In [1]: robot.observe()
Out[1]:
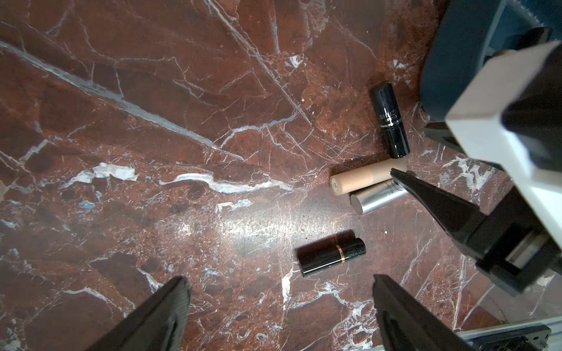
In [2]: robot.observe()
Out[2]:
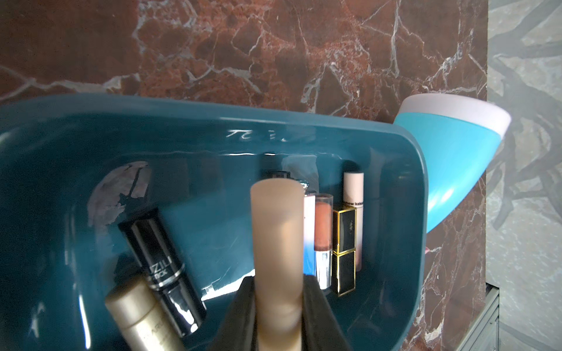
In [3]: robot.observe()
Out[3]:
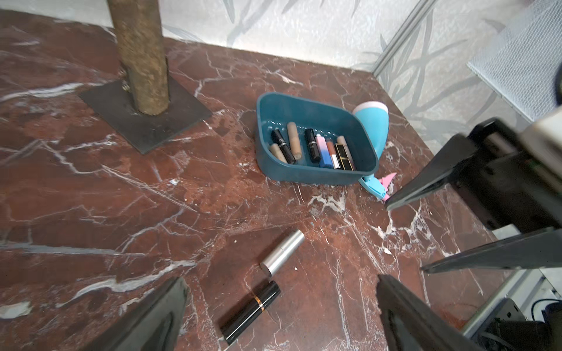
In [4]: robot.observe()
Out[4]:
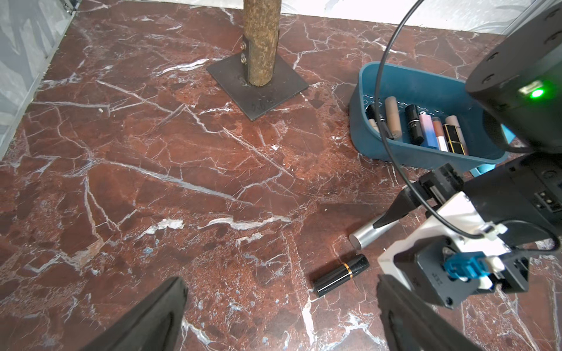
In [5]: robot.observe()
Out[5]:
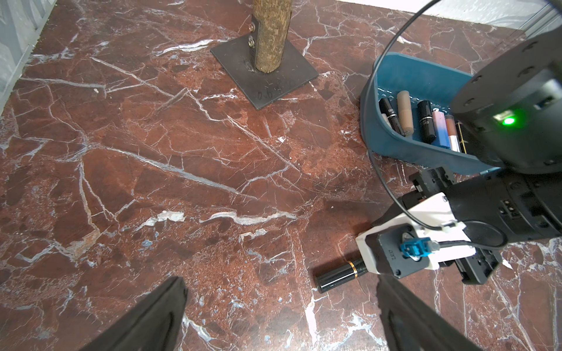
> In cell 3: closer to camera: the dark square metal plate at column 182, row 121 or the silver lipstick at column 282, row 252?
silver lipstick
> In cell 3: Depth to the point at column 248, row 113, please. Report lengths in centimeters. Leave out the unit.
42.3
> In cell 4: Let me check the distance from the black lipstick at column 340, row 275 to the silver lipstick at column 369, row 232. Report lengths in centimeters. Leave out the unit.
6.9
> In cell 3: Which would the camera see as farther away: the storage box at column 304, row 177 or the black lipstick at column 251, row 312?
storage box
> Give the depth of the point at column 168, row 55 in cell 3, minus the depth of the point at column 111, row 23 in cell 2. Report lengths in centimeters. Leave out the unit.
31.6
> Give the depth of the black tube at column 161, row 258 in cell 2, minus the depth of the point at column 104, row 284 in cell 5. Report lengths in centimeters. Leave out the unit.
-10.0
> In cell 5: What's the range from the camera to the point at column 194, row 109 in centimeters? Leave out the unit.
30.4
